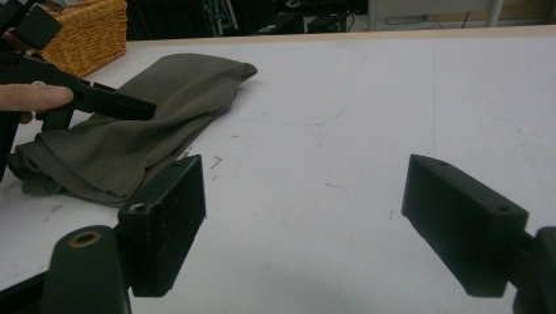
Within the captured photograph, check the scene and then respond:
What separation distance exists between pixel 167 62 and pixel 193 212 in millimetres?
301

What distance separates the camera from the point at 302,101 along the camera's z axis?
0.930ft

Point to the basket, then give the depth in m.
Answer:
(88,30), 0.436 m

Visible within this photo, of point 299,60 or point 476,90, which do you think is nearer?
point 476,90

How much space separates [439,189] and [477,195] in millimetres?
11

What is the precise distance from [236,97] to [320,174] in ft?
0.512

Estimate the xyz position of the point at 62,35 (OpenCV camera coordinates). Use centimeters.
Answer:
(-30.6, -17.2, 40.2)

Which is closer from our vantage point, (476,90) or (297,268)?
(297,268)

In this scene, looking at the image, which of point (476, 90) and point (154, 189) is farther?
point (476, 90)

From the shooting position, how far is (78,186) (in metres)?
0.223

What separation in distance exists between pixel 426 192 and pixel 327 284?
7.9 cm

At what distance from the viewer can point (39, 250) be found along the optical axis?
0.632 feet

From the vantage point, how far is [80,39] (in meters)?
0.429

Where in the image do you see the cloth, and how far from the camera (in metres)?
(138, 131), 0.250 metres

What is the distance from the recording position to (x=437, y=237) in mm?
84

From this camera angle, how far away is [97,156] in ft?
0.774

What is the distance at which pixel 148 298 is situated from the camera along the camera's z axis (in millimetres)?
154

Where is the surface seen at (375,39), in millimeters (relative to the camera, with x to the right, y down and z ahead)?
(128, -152, 370)

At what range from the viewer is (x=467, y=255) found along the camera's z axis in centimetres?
7.3
